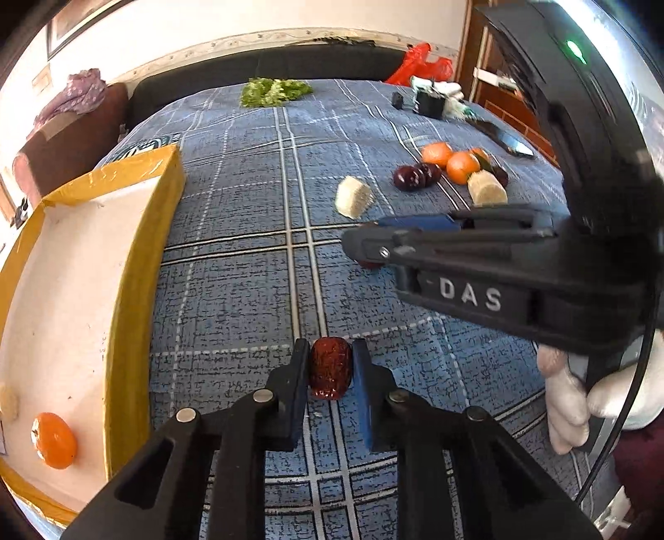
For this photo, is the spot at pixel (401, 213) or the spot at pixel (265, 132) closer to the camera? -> the spot at pixel (401, 213)
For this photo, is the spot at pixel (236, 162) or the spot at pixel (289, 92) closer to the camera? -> the spot at pixel (236, 162)
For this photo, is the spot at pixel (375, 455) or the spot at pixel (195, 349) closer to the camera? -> the spot at pixel (375, 455)
